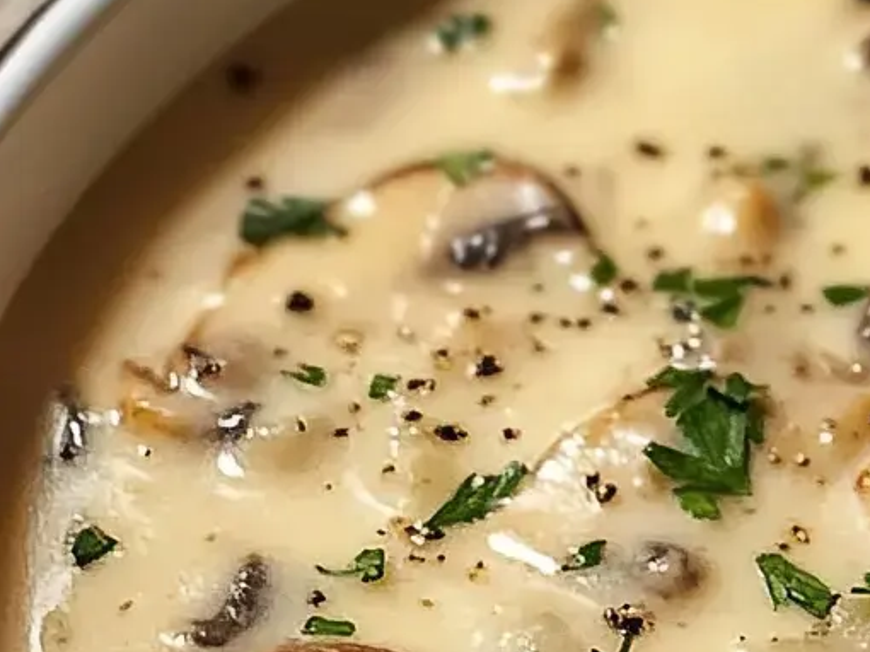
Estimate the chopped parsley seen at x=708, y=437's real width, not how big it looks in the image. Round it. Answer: About 1 cm across.
